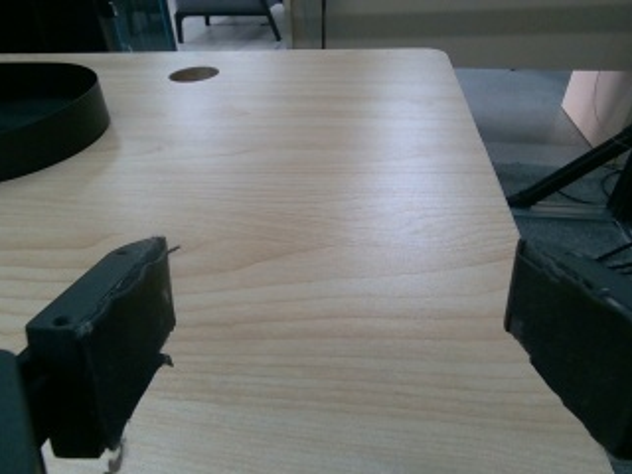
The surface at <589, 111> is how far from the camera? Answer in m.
Approx. 1.776 metres
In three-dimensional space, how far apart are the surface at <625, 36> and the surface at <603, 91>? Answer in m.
Approx. 0.325 metres
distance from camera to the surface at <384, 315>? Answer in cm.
Approx. 16.8 centimetres
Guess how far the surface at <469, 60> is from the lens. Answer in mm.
Approx. 1473 millimetres
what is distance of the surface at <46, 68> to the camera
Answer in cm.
Approx. 35.8 centimetres
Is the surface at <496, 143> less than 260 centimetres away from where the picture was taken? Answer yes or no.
Yes
